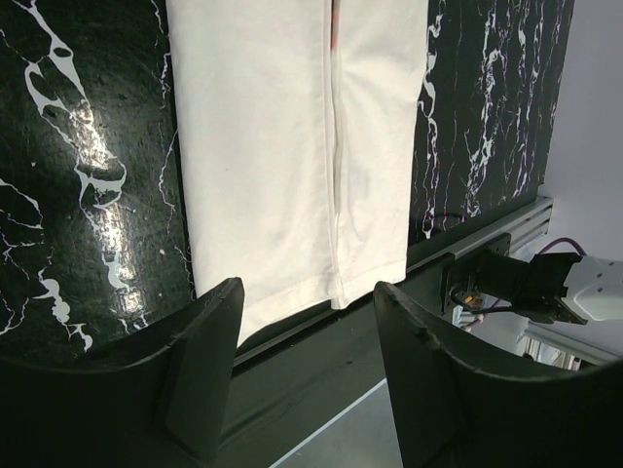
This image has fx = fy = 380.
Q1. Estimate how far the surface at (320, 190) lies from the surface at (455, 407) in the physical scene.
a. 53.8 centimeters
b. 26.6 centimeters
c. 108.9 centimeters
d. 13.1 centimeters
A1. b. 26.6 centimeters

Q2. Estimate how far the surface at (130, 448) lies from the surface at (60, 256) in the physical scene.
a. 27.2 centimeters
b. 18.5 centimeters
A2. b. 18.5 centimeters

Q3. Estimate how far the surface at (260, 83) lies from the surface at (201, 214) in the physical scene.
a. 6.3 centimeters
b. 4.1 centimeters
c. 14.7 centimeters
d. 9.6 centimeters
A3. d. 9.6 centimeters

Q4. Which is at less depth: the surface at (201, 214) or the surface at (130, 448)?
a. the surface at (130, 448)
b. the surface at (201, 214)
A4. a. the surface at (130, 448)

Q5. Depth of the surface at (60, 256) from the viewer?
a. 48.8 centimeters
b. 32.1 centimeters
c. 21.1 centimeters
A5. c. 21.1 centimeters

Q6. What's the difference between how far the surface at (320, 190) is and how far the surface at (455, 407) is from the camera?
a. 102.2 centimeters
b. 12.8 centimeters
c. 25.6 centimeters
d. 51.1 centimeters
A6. c. 25.6 centimeters

